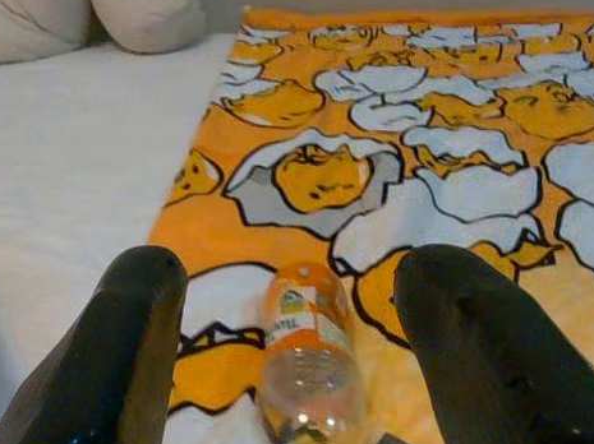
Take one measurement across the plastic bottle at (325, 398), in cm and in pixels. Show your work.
Physical size ≈ 5.8 cm
Edge pixels: (257, 398), (364, 398)
Size in the image = 364 - 257 = 107 px
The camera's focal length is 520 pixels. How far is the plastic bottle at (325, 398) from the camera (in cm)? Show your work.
Distance = focal length · physical size / size in the image = 520 · 5.8 / 107 = 28.2 cm
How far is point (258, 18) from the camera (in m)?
1.063
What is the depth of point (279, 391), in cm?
27.8
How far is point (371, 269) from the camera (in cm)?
41.5
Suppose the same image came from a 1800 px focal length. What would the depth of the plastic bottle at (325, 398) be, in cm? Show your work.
Distance = focal length · physical size / size in the image = 1800 · 5.8 / 107 = 97.6 cm
